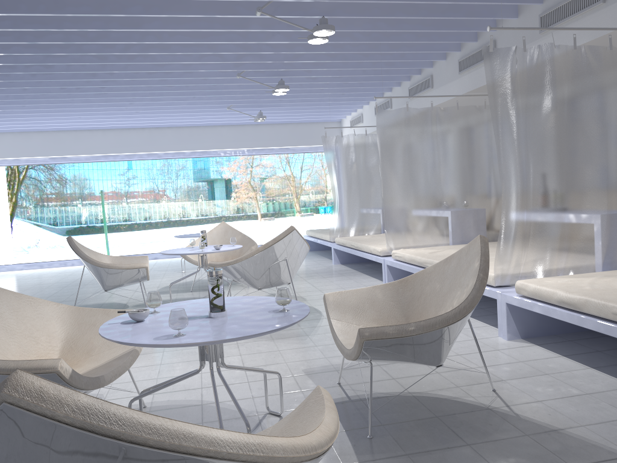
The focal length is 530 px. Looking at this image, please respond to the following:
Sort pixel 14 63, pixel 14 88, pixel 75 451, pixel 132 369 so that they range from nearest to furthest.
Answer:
pixel 75 451 < pixel 132 369 < pixel 14 63 < pixel 14 88

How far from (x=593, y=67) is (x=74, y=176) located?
10354 millimetres

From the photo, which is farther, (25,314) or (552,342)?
(552,342)

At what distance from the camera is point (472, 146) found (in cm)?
574

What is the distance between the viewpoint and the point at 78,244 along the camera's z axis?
17.2ft

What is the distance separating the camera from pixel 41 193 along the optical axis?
1117cm

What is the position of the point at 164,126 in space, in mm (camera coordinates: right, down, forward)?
(-2665, -1942, 9870)

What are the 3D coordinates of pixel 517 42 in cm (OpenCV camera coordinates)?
(186, -168, 476)

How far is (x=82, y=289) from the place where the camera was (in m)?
6.78

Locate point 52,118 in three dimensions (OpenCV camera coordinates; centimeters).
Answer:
(-407, -180, 851)

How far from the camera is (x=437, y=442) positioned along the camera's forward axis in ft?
6.84

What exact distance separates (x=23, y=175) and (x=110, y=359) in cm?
1014

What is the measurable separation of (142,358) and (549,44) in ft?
10.9

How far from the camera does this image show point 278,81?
614 centimetres

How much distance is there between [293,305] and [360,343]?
34 centimetres

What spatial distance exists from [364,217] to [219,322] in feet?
19.6

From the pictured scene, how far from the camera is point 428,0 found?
4.18 m

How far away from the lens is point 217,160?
1187 centimetres

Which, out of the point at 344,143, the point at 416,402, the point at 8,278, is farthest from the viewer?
the point at 8,278

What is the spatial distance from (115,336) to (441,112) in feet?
15.1

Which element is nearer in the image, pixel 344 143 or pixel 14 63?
pixel 14 63

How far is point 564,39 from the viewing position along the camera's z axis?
13.7 feet
